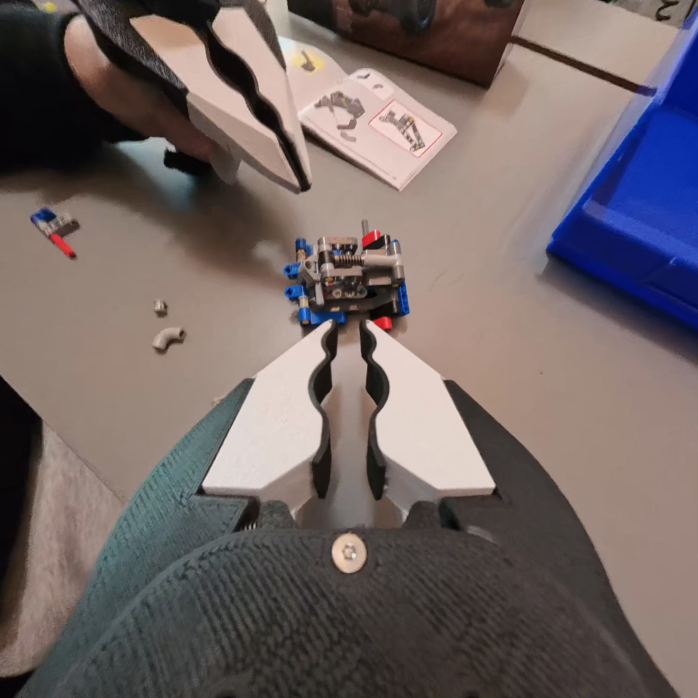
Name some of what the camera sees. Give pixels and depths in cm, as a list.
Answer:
- grey table (510, 377): 19.5 cm

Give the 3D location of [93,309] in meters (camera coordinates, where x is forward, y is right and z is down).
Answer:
(0.203, -0.177, -0.027)

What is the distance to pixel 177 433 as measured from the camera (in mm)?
175

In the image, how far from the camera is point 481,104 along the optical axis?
304 mm

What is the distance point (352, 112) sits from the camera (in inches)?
10.85

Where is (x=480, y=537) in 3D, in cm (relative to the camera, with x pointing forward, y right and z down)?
(5.2, 2.3, 3.3)

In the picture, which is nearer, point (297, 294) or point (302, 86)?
point (297, 294)

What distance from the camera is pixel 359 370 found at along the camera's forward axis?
0.194 m

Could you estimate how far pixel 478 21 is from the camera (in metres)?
0.273

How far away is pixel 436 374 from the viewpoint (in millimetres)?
97

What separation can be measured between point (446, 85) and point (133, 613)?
1.444ft

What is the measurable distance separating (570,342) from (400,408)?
189 millimetres

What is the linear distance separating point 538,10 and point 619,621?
617 mm

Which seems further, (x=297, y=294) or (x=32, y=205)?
(x=32, y=205)

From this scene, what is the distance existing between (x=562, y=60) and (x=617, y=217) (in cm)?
30.8

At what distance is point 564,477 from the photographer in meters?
0.173

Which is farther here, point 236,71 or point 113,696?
point 236,71

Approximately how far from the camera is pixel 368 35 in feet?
1.059
